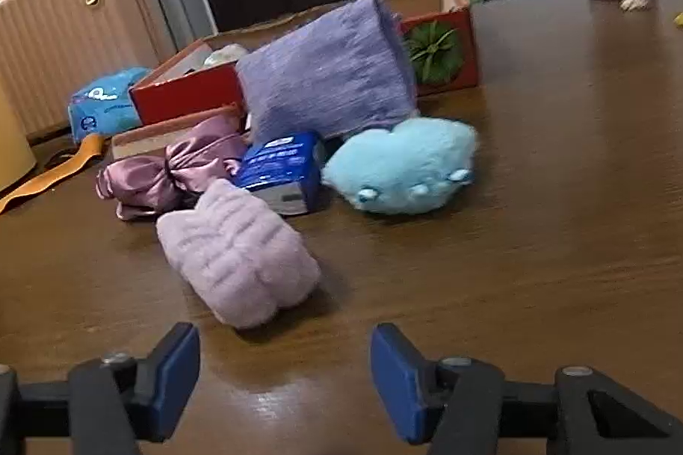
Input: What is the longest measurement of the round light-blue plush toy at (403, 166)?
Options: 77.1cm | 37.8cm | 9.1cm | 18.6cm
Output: 9.1cm
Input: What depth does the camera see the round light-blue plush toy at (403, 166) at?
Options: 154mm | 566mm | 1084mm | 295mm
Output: 295mm
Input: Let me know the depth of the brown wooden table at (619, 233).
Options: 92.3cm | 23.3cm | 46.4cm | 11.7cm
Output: 23.3cm
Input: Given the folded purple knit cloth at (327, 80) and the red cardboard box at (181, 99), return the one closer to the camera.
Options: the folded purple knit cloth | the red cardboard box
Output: the folded purple knit cloth
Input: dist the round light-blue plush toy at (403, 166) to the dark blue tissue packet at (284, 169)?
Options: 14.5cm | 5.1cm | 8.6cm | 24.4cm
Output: 8.6cm
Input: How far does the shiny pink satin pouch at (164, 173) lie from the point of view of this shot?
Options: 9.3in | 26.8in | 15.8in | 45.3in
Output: 15.8in
